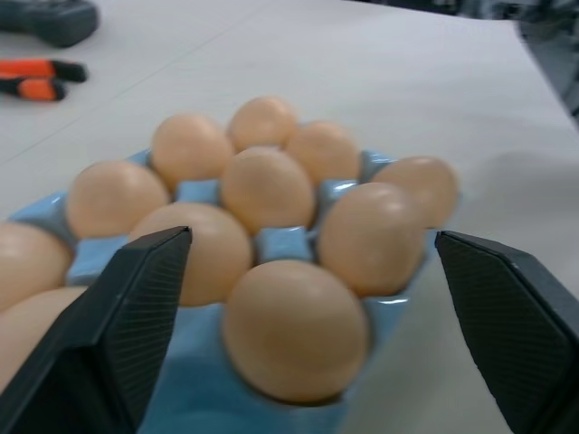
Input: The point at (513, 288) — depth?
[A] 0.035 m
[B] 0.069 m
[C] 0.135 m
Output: [B] 0.069 m
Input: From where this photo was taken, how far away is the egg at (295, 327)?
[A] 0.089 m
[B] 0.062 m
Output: [A] 0.089 m
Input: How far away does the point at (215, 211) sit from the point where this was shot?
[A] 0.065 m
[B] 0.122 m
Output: [B] 0.122 m
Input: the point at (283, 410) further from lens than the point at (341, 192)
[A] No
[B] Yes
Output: [A] No
